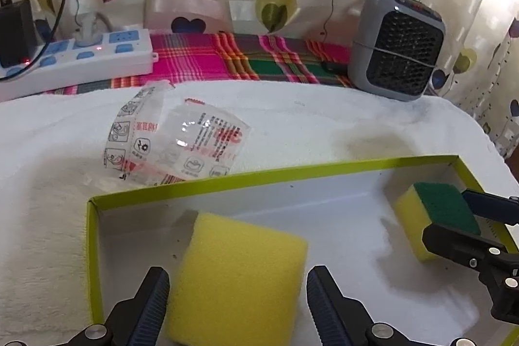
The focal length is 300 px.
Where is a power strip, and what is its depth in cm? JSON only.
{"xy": [125, 53], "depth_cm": 26.0}
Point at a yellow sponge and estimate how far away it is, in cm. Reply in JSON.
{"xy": [238, 280], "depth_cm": 11.8}
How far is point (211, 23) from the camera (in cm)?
35.2
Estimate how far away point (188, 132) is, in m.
0.196
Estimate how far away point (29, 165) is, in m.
0.171
